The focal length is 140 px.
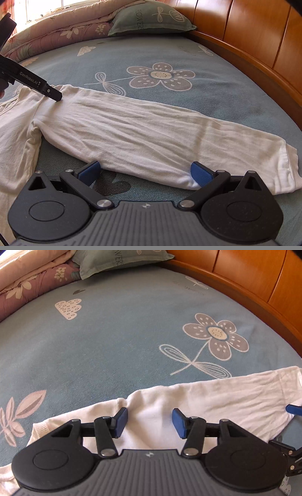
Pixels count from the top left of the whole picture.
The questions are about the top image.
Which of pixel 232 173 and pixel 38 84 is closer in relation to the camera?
pixel 232 173

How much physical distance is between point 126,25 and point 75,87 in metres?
0.495

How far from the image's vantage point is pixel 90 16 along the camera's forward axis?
1.814ft

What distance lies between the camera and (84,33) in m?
0.588

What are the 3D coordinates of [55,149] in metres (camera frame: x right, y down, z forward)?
(-0.119, 0.026, 0.157)

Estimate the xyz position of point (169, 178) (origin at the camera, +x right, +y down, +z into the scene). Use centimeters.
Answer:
(2.4, 4.9, 13.6)

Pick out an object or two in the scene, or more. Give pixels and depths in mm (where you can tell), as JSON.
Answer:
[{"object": "large grey flower", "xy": [160, 75], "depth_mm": 298}, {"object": "folded pink floral quilt", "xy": [62, 36], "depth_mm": 560}, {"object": "green pillow", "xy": [149, 19], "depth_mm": 521}, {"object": "ribbed cuff", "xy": [295, 168]}]

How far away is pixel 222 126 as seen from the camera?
0.178m

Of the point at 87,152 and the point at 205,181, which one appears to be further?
the point at 87,152

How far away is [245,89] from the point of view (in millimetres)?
276

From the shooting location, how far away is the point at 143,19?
518mm

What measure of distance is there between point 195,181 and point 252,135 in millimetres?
120

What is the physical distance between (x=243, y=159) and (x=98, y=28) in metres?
0.835

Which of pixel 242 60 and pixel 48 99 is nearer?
pixel 48 99

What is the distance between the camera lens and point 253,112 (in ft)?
0.703

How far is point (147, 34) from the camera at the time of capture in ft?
2.031

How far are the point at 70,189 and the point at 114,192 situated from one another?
6.5 cm

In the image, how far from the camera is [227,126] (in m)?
0.178
